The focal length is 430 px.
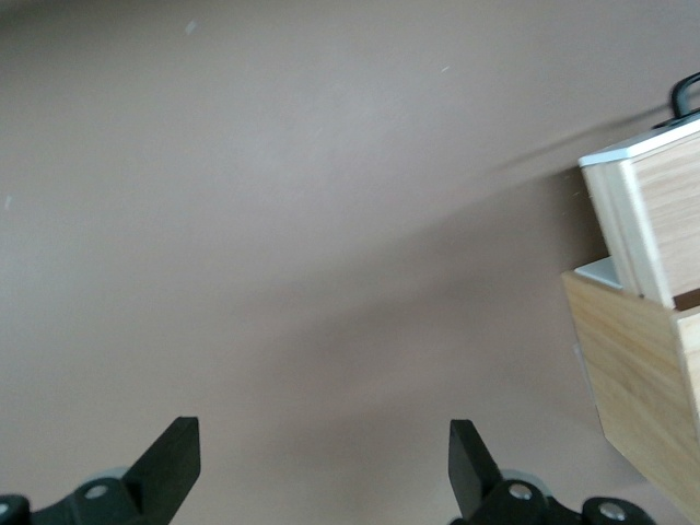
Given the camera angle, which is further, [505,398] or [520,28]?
[505,398]

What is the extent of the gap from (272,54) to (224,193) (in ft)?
0.61

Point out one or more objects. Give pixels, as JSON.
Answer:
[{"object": "cabinet", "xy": [634, 372]}, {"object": "drawer", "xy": [657, 213]}]

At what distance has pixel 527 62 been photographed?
0.53 m

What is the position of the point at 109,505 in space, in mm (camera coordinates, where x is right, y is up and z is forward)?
(-57, -56, 98)

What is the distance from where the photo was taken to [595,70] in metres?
0.53

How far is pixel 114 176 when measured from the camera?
0.56 meters

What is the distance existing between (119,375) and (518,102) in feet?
2.14

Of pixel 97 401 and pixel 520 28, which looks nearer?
pixel 520 28

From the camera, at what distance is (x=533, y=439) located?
60.1 cm

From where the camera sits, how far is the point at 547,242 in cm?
56.4

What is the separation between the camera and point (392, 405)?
597 millimetres

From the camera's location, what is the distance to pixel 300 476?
0.61 metres

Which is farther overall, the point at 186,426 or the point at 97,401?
the point at 97,401

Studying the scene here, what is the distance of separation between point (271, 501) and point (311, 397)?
0.577 ft

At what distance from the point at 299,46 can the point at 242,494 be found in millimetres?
627

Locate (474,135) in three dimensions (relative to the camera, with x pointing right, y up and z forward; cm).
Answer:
(15.5, 16.9, 54.1)

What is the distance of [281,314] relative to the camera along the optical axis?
1.896 ft
